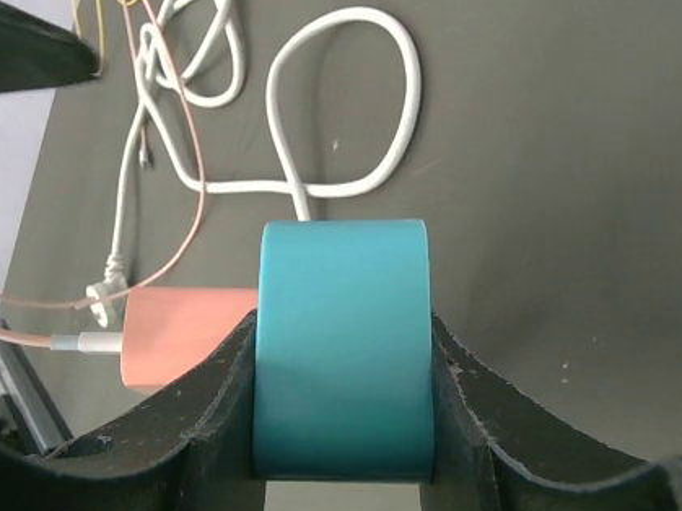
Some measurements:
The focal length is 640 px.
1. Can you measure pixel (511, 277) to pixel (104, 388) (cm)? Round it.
40 cm.
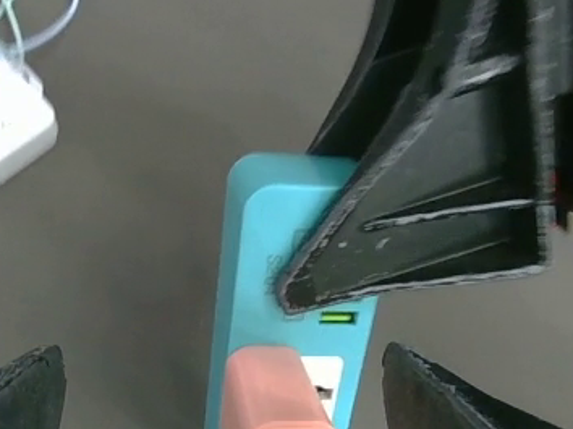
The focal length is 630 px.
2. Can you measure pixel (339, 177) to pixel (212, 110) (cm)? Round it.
18 cm.
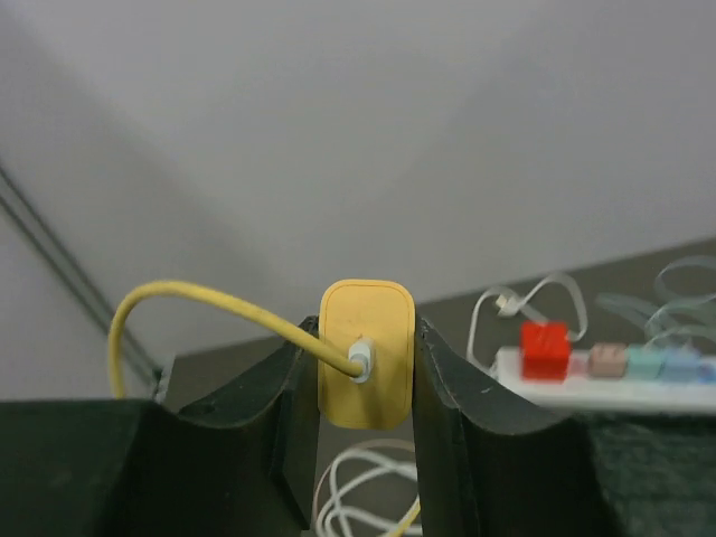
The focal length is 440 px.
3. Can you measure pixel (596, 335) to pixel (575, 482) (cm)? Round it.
76 cm.
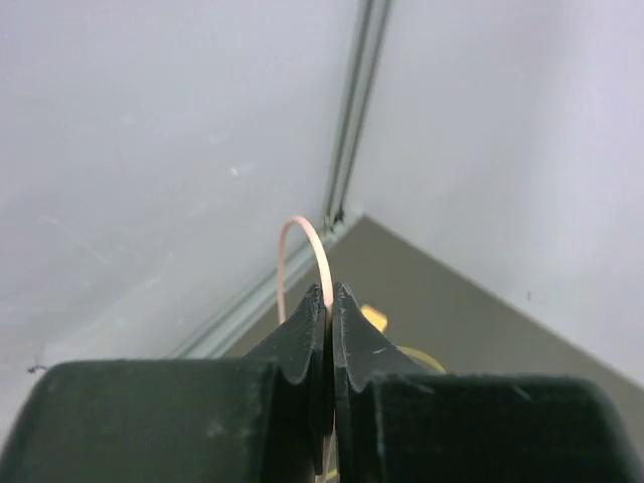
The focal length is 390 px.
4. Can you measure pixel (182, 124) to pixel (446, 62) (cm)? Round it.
31 cm.
